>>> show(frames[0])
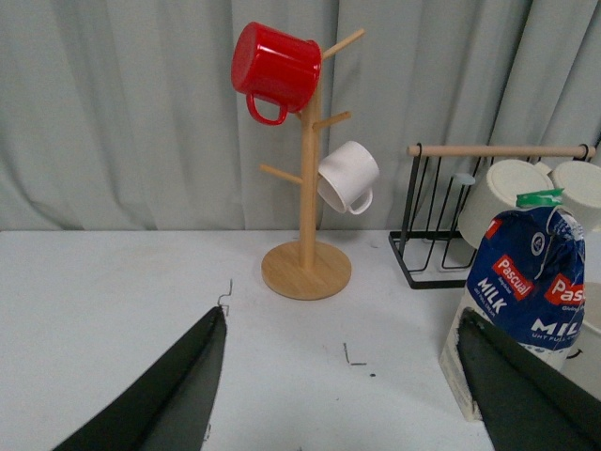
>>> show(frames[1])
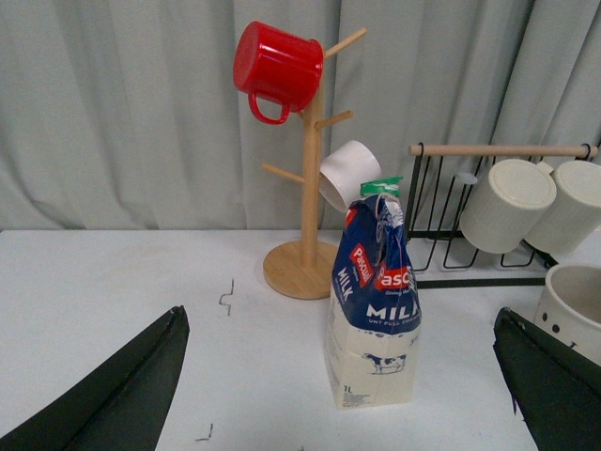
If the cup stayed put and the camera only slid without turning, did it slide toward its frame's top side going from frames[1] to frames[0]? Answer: yes
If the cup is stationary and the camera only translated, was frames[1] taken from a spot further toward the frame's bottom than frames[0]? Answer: yes
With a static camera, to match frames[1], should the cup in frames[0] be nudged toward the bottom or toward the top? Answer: toward the top
